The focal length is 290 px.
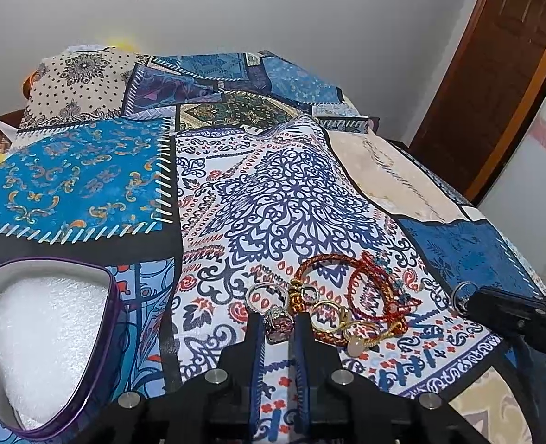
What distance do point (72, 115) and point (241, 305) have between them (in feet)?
1.625

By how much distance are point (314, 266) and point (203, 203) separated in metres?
0.108

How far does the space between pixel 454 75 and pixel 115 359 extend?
7.456ft

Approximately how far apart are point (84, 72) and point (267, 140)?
44.3 cm

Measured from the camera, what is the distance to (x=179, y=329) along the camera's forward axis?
0.115 m

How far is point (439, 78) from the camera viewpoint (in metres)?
1.674

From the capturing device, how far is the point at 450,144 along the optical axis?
1636 mm

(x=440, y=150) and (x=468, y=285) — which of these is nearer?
(x=468, y=285)

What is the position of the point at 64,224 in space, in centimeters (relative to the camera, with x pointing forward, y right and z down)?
(18.1, -16.4, -0.3)

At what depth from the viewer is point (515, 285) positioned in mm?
204

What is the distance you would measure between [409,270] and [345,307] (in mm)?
61

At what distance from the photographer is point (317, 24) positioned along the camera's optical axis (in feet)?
4.175

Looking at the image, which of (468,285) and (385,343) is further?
(468,285)

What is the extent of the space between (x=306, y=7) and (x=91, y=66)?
4.044 ft

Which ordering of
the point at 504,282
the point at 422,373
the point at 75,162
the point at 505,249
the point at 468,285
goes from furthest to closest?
1. the point at 505,249
2. the point at 75,162
3. the point at 504,282
4. the point at 468,285
5. the point at 422,373

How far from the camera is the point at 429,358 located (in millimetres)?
112

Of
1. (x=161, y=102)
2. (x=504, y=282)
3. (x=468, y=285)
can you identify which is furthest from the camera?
(x=161, y=102)

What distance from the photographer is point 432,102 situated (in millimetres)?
1772

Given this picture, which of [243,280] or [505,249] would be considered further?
[505,249]

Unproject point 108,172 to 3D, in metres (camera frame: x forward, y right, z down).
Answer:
(0.223, -0.147, -0.047)

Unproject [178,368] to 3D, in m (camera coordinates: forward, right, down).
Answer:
(0.101, -0.039, 0.059)

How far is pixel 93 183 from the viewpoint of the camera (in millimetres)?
212

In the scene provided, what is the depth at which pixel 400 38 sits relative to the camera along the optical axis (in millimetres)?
1430
